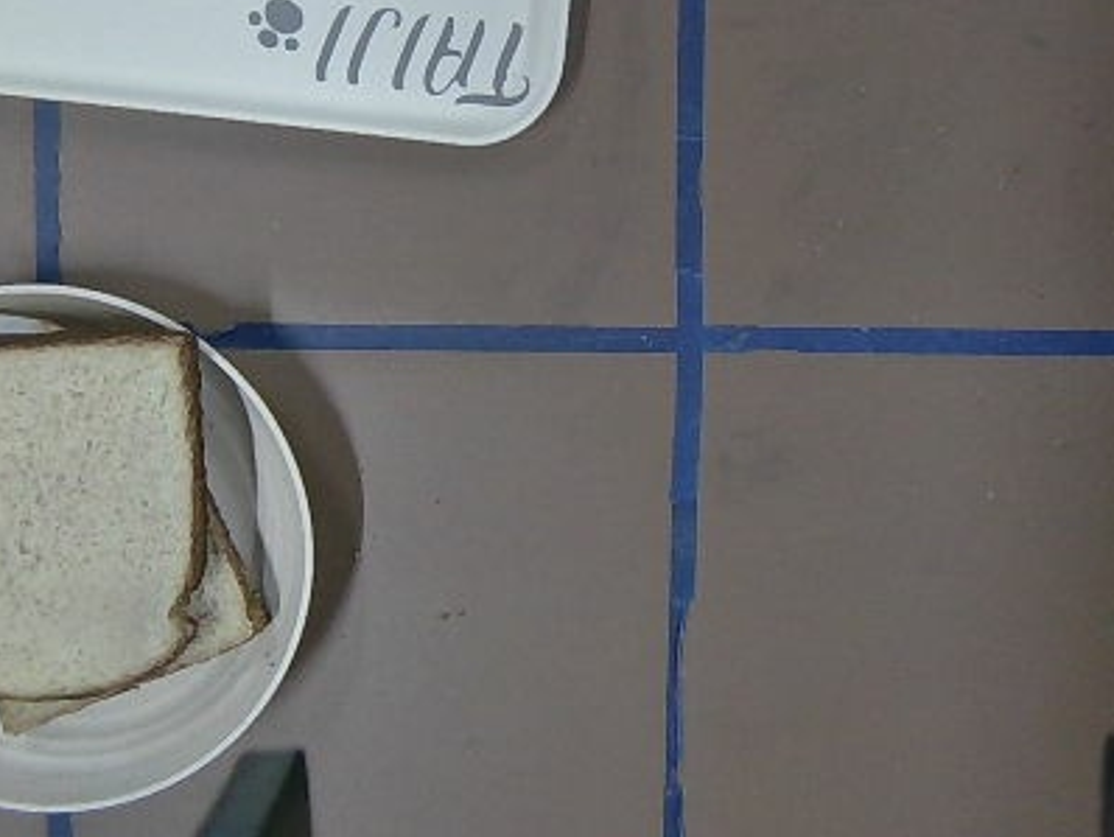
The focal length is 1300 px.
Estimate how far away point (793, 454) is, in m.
0.503
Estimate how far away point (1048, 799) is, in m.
0.515
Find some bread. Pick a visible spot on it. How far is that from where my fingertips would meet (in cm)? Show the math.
Where the fingertips would meet: at (697, 771), depth ≈ 16.0 cm
Bread: at (46, 454), depth ≈ 46.0 cm
Forward = object depth - fingertip depth = 46.0 - 16.0 = 30.0 cm
Right of the fingertips ≈ -20.8 cm
Down from the fingertips ≈ -0.4 cm
Straight-line distance = √(forward² + right² + down²) = √(30.0² + (-20.8)² + (-0.4)²) = 36.5 cm
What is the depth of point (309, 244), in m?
0.497
